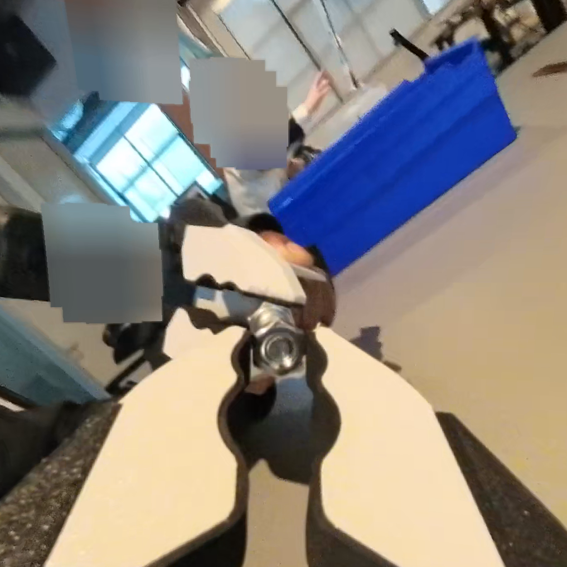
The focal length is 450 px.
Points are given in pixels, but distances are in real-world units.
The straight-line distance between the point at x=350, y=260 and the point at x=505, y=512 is 47 centimeters.
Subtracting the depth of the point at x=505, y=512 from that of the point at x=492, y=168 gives 40 centimeters.
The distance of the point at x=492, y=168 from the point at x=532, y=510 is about 46 centimeters.
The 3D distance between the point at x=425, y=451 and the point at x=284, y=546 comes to 18 centimeters.
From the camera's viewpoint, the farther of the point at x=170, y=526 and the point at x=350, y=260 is the point at x=350, y=260.
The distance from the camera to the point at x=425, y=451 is 8 centimeters.
